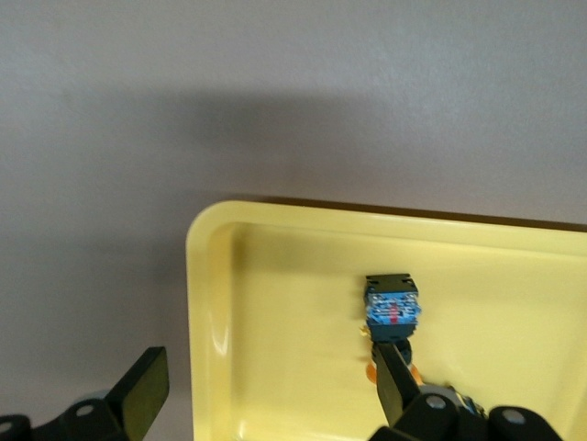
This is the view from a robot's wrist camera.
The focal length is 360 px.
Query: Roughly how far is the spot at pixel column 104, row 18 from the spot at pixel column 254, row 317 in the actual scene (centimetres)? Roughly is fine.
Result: about 24cm
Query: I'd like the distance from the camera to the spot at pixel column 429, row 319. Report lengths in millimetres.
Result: about 271mm
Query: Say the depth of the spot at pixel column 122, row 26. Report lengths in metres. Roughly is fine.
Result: about 0.23m
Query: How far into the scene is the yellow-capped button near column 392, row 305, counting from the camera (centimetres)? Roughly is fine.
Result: about 24cm
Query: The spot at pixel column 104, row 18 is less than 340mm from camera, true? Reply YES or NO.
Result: YES
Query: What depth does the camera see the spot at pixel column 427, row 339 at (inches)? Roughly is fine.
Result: about 11in
